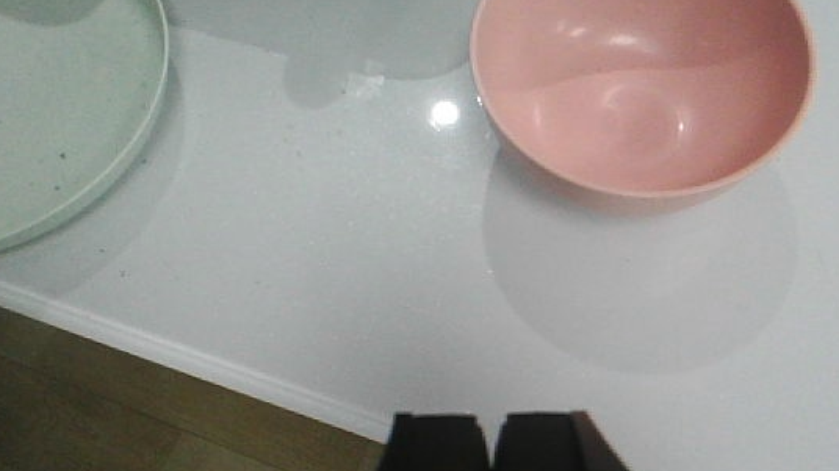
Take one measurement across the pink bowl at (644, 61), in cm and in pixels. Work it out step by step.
Real span: about 13.6 cm
Opposite edges: (471, 57), (810, 57)
Span in the image = 810 - 471 = 339 px
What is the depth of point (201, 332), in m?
0.325
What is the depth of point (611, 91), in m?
0.354
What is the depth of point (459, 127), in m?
0.367
